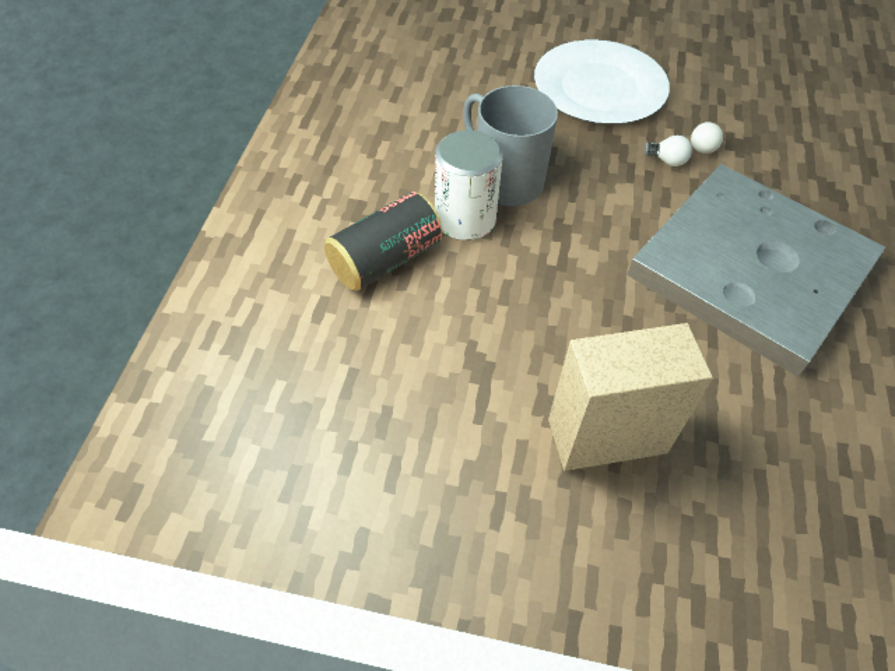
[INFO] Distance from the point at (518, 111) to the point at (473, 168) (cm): 15.8 centimeters
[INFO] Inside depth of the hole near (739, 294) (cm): 0.7 centimeters
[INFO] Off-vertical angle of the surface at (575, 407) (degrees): 0°
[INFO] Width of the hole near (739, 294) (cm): 3.5 centimeters
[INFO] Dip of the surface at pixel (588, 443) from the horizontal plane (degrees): 90°
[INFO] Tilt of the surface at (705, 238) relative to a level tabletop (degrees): 0°
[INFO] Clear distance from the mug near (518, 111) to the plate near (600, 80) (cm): 9.9 centimeters
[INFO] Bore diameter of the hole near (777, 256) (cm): 4.7 centimeters
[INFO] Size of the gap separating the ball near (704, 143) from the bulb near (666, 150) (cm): 1.2 centimeters
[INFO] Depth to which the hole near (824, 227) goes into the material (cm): 1.4 centimeters
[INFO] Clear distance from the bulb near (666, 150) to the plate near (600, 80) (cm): 5.3 centimeters
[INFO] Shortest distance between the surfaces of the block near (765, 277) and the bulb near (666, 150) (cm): 3.9 centimeters
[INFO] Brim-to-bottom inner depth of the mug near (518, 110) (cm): 10.5 centimeters
